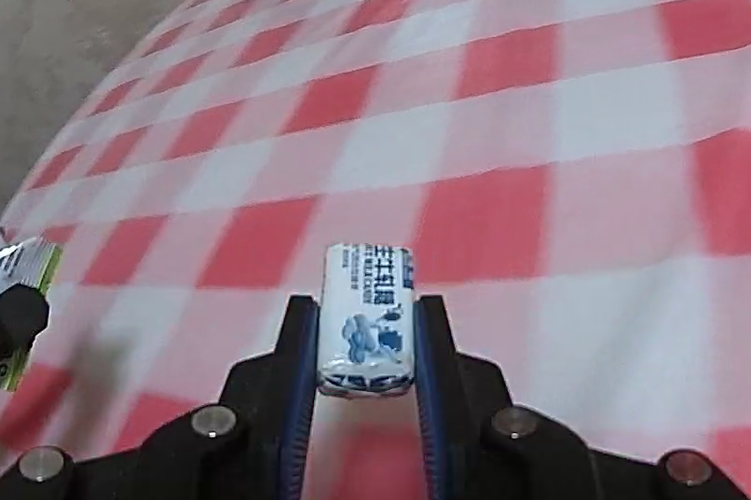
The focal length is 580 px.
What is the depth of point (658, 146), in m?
0.20
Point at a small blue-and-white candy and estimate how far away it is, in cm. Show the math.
Position in the image: (366, 319)
Endpoints: (319, 319), (414, 320)
Apparent size = sqrt((414 - 319)^2 + (320 - 319)^2) = 95 px
Real size: about 1.9 cm
Depth = focal length * real size / apparent size = 580 * 1.9 / 95 = 11.6 cm
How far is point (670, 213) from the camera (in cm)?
17.5
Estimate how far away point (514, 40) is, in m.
0.30
